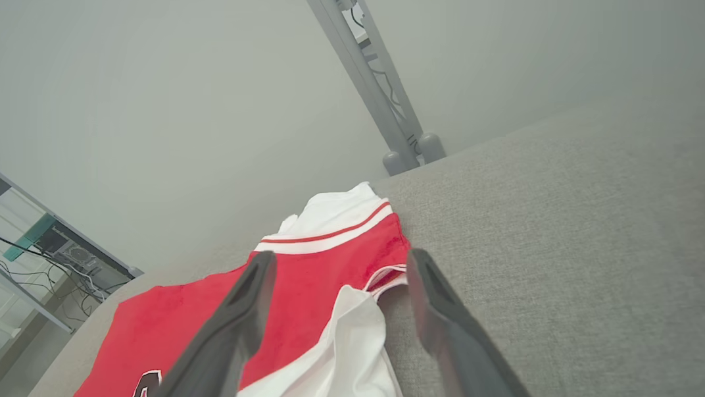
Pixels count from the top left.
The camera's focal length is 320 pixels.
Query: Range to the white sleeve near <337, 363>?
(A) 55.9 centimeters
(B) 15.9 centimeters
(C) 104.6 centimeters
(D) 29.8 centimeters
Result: B
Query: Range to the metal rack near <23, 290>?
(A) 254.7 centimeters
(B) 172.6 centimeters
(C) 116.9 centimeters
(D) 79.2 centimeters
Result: C
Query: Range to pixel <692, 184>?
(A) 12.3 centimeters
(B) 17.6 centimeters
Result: B
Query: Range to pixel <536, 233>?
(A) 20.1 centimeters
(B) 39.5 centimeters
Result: A
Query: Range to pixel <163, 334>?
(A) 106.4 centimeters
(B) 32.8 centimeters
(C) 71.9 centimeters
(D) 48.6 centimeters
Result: B
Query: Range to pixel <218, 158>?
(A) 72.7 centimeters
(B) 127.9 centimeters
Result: A
